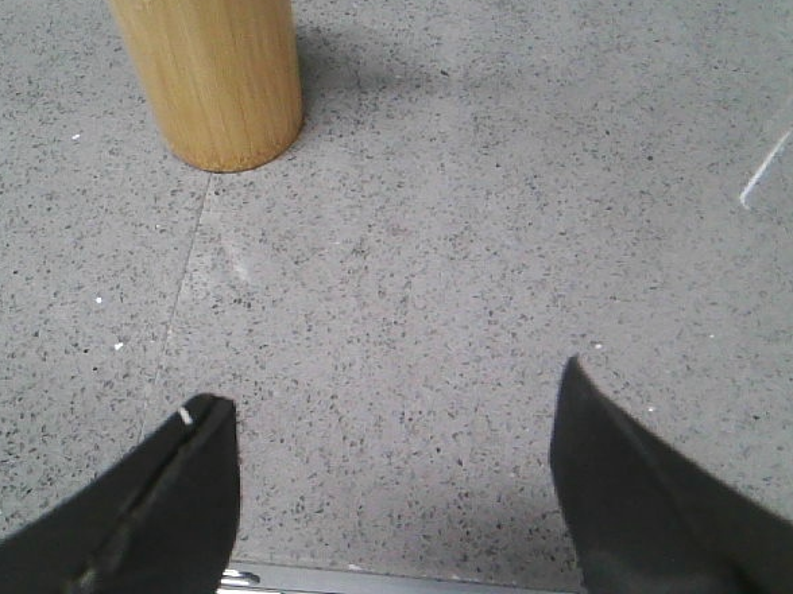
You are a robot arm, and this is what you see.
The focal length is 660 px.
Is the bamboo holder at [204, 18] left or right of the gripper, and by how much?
Left 0.075 metres
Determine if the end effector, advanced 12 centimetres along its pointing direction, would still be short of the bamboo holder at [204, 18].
Yes
